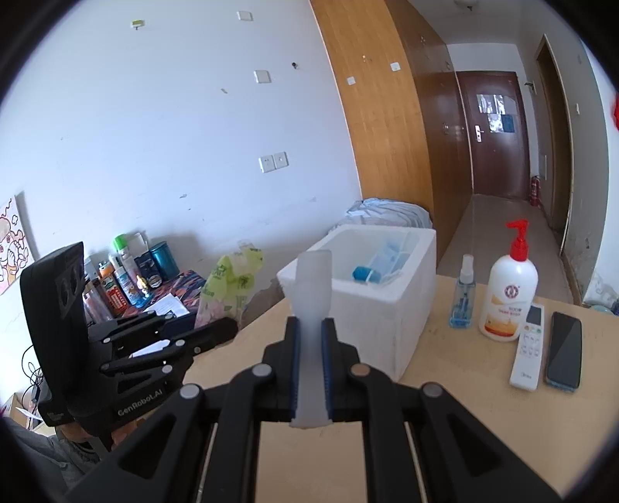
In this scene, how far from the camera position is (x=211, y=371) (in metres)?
0.389

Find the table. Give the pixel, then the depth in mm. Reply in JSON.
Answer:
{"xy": [477, 400], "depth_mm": 217}

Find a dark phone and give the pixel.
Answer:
(565, 354)

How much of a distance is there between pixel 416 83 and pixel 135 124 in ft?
5.174

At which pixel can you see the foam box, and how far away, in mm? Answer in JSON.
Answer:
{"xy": [371, 329], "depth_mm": 251}

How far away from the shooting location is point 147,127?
0.702m

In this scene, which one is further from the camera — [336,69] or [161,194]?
[336,69]

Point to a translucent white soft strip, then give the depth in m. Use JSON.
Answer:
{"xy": [312, 293], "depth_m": 0.129}

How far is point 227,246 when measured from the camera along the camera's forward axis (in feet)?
3.618

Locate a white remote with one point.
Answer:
(527, 348)

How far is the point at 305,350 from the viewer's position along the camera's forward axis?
11.1 cm

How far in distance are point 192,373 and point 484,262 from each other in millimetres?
2087

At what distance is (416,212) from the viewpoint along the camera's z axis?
56.63 inches

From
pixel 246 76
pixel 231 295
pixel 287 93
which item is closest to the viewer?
pixel 231 295

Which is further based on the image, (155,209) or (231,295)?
(155,209)

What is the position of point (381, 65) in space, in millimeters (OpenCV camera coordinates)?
(470, -1304, 1103)

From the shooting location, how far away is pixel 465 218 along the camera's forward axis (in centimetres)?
238.5

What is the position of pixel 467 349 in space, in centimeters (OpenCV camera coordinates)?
(24.8, 13.6, 29.5)

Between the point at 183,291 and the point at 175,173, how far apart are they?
20.58 inches

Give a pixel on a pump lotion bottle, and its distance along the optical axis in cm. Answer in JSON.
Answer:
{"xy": [508, 293], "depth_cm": 24.1}

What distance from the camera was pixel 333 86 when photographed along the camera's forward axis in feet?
4.503

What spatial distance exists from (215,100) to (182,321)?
1.144m

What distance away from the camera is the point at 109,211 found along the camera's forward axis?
67.7 centimetres
